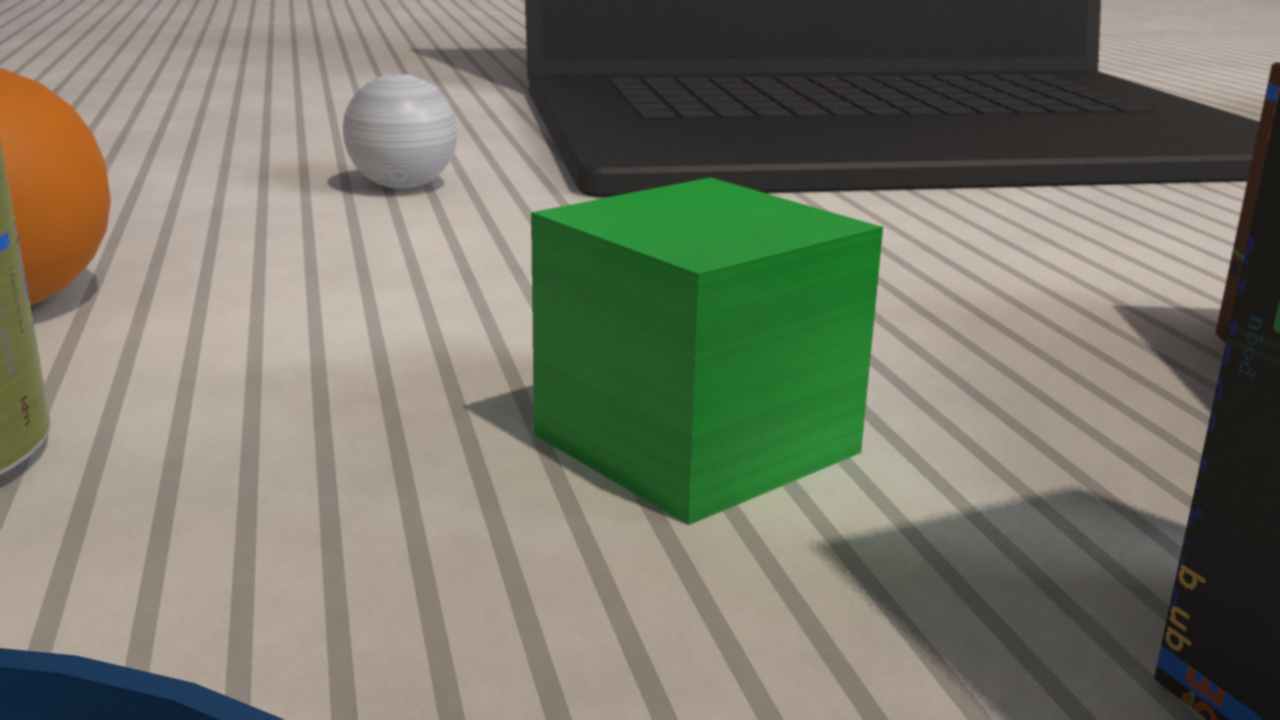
Need depth of the ball near 399,131 from the camera. Roughly is fine.

47 cm.

From where the camera is, is the cube near 702,340 the more distant one compared to the laptop near 858,98?

no

Would the surface at 554,189 be more than 30 cm from the camera in this shot?

yes

Quick one: the surface at 416,87 nearer the lens than the surface at 746,279?

no

